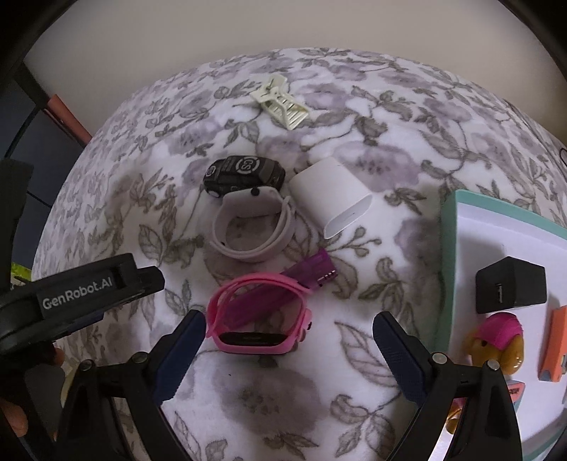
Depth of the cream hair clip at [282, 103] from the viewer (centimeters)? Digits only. 16.7
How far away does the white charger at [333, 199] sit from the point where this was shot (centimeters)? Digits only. 13.0
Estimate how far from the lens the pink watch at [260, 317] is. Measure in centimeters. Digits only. 13.9
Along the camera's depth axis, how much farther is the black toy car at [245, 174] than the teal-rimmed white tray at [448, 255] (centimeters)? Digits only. 4.1
